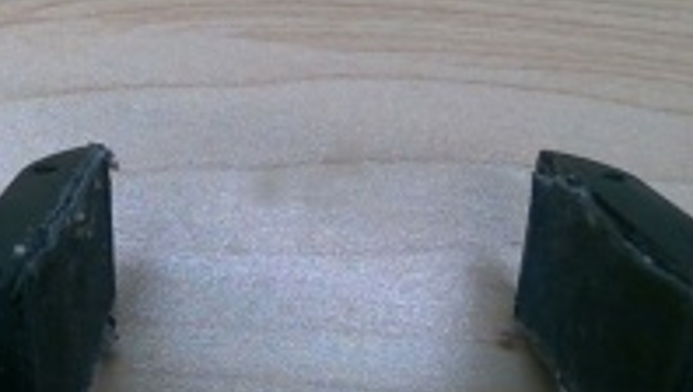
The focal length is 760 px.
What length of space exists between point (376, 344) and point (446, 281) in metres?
0.014

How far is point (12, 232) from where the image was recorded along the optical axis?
6.9 cm

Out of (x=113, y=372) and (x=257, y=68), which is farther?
(x=257, y=68)

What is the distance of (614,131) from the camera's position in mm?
129

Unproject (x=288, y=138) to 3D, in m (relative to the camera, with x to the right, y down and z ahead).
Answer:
(-0.009, -0.009, 0.121)

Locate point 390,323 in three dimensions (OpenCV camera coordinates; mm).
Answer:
(6, 18, 109)

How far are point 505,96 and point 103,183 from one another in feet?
0.233

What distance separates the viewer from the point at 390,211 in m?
0.117

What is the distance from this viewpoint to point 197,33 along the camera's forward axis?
12.9 centimetres

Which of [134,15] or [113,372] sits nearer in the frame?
[113,372]

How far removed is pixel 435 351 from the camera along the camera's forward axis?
108mm

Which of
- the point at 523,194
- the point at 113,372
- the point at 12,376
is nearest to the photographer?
the point at 12,376

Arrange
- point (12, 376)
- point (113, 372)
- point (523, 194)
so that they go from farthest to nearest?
point (523, 194)
point (113, 372)
point (12, 376)

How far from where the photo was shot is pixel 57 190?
7.8 centimetres

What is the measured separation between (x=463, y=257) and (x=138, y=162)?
51 millimetres

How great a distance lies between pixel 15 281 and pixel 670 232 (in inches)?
2.36

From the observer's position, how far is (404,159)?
4.80 inches

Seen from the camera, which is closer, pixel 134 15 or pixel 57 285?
pixel 57 285

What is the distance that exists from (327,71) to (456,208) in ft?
0.103

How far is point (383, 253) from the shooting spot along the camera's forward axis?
11.4 centimetres

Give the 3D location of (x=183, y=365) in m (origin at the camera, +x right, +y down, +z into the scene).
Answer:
(-0.022, 0.023, 0.103)

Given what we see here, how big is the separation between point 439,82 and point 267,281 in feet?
0.150

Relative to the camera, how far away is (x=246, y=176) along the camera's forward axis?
0.117m
